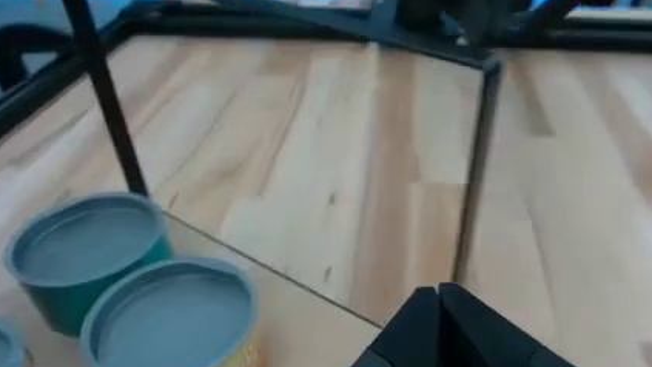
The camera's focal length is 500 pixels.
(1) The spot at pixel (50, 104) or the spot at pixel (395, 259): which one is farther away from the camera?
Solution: the spot at pixel (50, 104)
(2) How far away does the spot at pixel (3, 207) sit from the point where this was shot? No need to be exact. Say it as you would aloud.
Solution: thirty-nine centimetres
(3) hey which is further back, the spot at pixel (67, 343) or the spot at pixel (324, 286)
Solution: the spot at pixel (324, 286)
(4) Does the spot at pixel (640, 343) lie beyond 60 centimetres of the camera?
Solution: no
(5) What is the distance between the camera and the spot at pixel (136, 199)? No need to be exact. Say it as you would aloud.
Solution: twenty-six centimetres
